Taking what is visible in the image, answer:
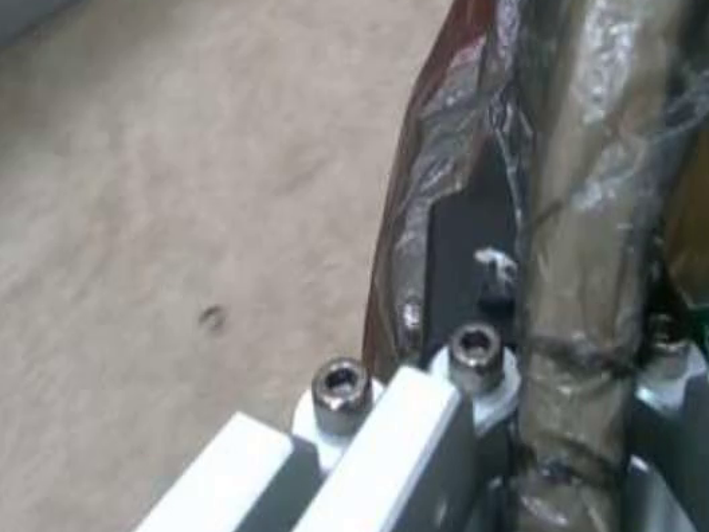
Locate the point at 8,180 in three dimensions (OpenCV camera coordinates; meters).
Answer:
(-0.250, -0.048, 0.504)

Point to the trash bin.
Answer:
[615, 38]

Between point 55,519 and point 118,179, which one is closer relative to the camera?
point 55,519

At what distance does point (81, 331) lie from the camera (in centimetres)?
44.1

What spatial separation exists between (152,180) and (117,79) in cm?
9.4

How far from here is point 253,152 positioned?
507mm

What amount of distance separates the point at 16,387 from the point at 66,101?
0.193 meters

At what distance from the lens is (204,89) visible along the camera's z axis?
1.778ft

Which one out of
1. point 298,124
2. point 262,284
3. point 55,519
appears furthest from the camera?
point 298,124

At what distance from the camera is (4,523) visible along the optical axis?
1.273ft

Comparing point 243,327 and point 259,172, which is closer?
point 243,327

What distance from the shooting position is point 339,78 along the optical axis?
538 mm

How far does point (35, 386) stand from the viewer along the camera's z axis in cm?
42.6

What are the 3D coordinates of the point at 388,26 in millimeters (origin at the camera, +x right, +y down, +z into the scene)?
(31, -159, 563)

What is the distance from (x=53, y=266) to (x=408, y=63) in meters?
0.288

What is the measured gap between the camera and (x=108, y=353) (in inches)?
17.00

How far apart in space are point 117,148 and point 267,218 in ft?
0.437

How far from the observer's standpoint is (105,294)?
0.453 meters
